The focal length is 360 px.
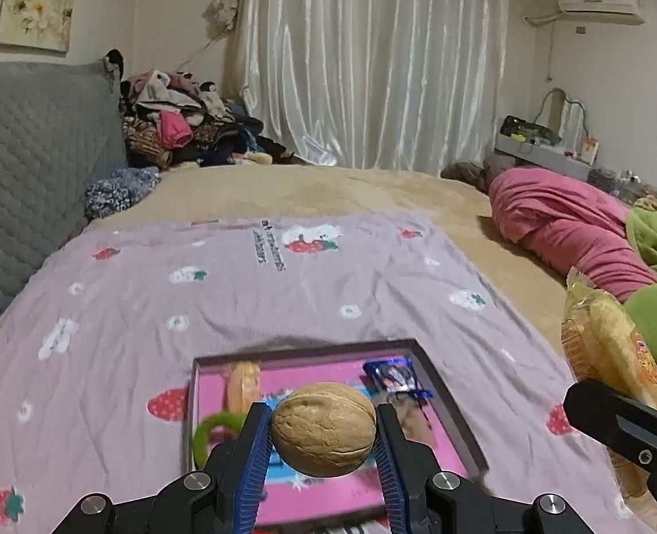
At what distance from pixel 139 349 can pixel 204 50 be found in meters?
2.442

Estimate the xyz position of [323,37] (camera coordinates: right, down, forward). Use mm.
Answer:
(-32, -1629, 2130)

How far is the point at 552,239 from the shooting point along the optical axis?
79.9 cm

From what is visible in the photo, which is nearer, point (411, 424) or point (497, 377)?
point (411, 424)

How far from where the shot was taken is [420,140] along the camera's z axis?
2.728 m

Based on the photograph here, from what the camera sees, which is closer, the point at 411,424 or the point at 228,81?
the point at 411,424

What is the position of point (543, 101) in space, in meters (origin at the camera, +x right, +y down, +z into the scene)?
(2.014, -1.662, 2.692)

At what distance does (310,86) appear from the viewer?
226.5 cm

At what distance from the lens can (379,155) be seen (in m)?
2.672

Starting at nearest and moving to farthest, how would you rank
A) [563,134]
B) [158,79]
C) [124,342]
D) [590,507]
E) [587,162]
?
1. [590,507]
2. [124,342]
3. [158,79]
4. [587,162]
5. [563,134]

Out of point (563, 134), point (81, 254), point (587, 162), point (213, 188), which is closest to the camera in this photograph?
point (81, 254)

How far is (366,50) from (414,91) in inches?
19.83

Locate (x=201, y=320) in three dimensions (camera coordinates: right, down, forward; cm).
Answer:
(-19.6, 7.8, 51.9)

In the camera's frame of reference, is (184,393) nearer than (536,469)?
No

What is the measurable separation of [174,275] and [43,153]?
64.7 centimetres

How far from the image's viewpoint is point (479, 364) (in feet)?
1.603

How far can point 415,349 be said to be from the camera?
48.1 centimetres

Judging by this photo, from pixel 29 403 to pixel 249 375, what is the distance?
319 mm

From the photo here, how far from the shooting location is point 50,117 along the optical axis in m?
0.779

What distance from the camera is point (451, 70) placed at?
98.33 inches

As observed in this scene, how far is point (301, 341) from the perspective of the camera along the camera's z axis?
1.612 ft

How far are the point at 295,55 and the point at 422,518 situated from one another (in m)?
2.612

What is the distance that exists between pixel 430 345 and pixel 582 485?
307mm
